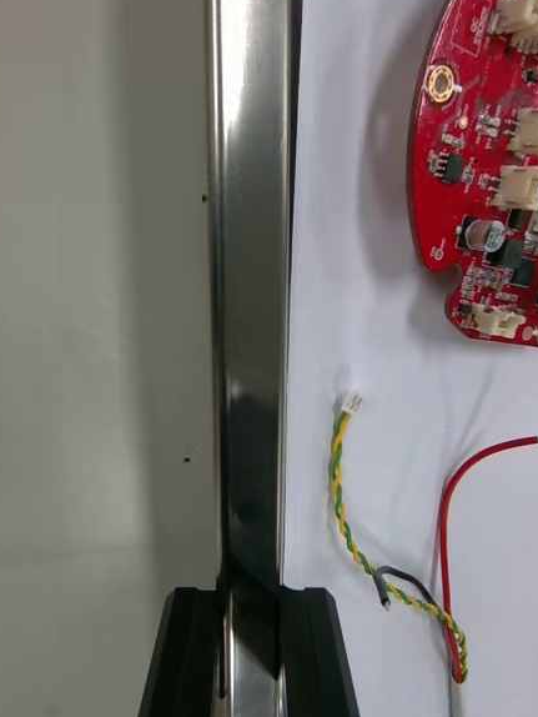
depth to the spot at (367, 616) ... 17.9 cm
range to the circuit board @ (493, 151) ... 13.4 cm
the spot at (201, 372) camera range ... 13.0 cm
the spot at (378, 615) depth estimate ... 18.0 cm
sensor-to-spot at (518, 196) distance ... 13.6 cm
